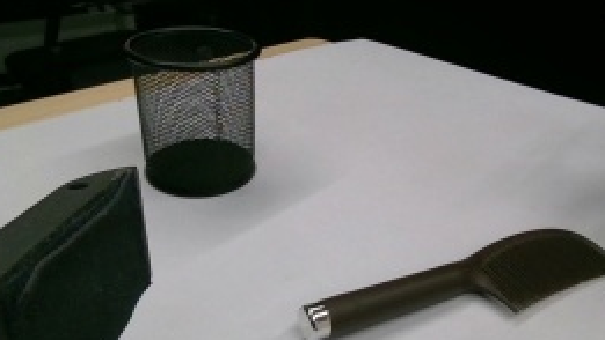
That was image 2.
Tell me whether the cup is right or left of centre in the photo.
Left
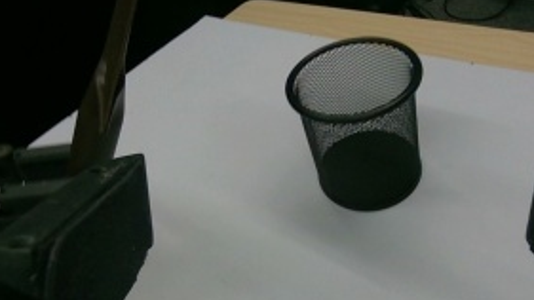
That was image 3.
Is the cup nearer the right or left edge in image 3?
Right
